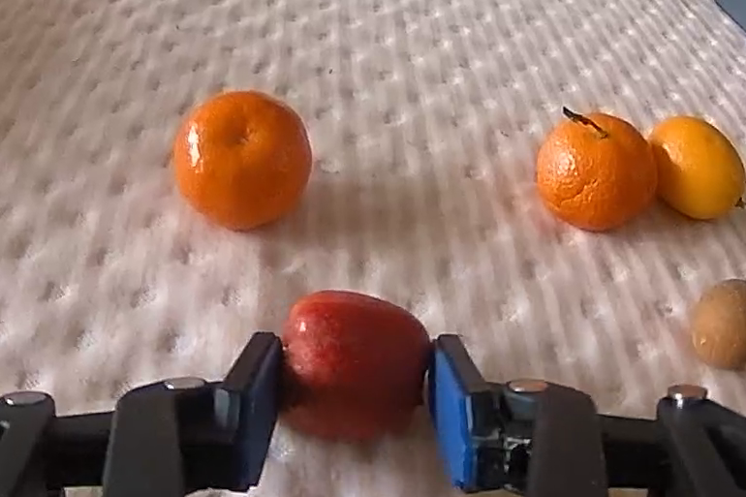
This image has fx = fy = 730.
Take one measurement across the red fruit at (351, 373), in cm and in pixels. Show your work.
Real size ≈ 3.2 cm
Opposite edges: (342, 443), (363, 294)
Size in the image = √((363 − 342)² + (443 − 294)²) = 150 px
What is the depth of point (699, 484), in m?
0.07
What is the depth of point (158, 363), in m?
0.17
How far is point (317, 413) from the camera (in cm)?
14.0
